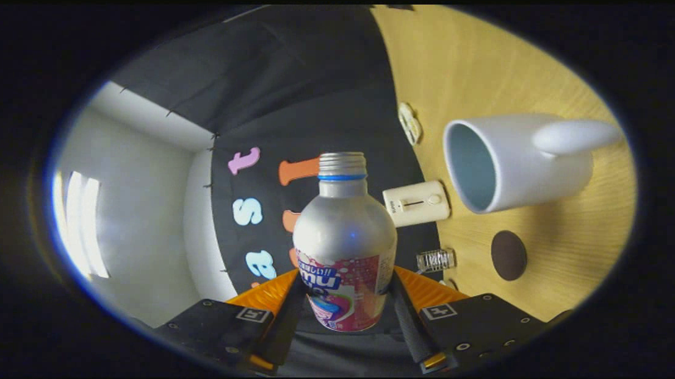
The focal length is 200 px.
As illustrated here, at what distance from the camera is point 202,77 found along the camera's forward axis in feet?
1.907

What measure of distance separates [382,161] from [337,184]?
2.331 feet

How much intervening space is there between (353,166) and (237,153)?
110.2cm

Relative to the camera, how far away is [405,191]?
1.475 feet

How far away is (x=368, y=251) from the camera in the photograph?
98 mm

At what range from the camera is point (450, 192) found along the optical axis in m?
0.377

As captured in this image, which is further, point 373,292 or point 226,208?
point 226,208

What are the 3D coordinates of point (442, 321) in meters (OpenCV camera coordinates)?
(0.045, 0.064, 0.058)

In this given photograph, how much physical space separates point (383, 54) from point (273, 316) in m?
0.893

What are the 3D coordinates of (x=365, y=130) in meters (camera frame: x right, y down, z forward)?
(0.119, -0.287, 0.808)

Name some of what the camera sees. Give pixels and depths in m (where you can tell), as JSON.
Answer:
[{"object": "small pale disc", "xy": [410, 122], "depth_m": 0.476}, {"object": "silver bottle", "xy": [344, 240], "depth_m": 0.097}, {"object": "white cup", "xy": [515, 164]}, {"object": "wooden table", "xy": [493, 64]}, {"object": "round dark brown coaster", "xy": [508, 255]}]

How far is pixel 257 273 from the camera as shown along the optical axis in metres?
0.931

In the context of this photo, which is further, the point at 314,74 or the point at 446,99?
the point at 314,74

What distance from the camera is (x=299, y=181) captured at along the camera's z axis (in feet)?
2.901

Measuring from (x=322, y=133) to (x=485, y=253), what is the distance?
2.628 ft

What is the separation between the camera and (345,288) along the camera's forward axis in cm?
10.2

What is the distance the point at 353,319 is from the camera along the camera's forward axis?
0.111m

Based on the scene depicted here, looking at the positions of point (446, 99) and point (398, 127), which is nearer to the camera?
point (446, 99)
